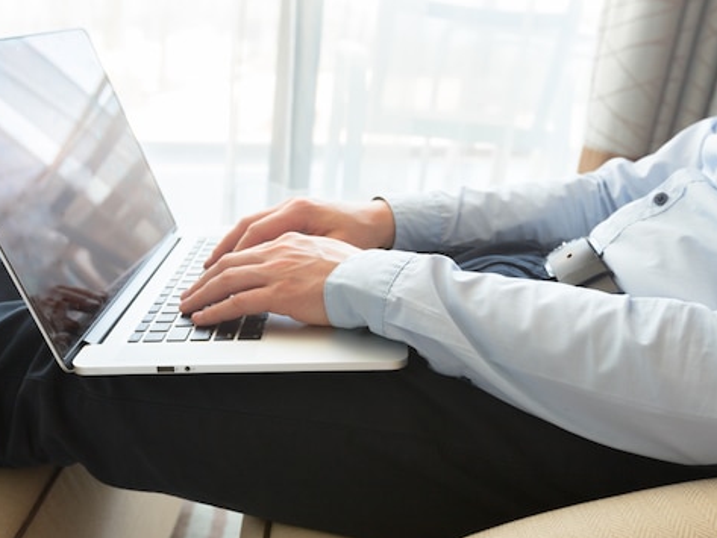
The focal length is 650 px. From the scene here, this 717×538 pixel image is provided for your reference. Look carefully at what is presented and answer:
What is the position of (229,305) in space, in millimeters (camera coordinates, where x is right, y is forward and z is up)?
(-131, 660, -37)

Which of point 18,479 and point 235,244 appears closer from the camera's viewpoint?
point 18,479

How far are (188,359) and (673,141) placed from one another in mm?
822

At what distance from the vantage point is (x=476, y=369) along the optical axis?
1.98 feet

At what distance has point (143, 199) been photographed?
3.10 ft

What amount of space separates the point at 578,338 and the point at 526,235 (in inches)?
17.2

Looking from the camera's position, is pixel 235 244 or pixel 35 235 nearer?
pixel 35 235

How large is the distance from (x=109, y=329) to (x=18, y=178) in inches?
7.1

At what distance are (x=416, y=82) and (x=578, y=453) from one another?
3.41 feet

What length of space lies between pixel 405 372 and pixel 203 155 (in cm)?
106

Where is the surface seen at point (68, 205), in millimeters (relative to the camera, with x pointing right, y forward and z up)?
(-333, 744, 73)

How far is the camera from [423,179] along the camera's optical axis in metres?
1.57

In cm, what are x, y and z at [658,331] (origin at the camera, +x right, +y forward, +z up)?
(26, 56, -5)

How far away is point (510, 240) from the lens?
987 millimetres

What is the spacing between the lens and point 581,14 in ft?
4.79

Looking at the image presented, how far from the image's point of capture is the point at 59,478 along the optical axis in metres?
0.70

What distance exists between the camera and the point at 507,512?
0.63 metres

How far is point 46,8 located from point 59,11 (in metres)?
0.03

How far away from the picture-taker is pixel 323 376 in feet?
2.05

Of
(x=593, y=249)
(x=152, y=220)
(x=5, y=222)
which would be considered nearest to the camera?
(x=5, y=222)

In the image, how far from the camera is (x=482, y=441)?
0.61 m

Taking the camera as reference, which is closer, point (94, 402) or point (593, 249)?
point (94, 402)

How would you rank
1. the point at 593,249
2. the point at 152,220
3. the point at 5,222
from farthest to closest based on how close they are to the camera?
the point at 152,220 > the point at 593,249 > the point at 5,222
